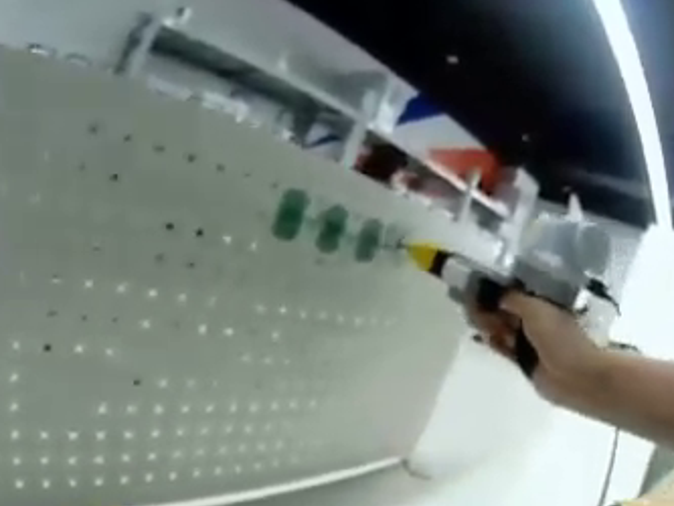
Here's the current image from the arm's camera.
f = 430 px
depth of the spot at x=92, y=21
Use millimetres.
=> 2009
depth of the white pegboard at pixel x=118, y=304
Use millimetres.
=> 287
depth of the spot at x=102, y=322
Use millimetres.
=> 281
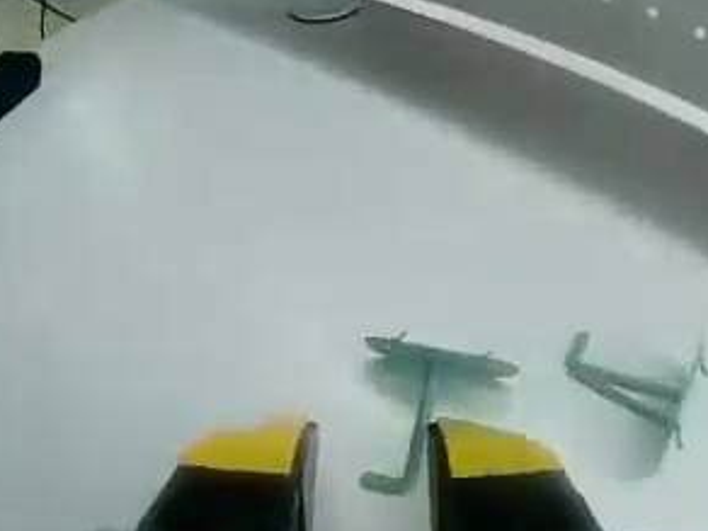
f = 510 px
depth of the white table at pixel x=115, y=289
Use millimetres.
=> 182
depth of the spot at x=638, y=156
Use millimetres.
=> 204
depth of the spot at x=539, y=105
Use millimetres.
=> 230
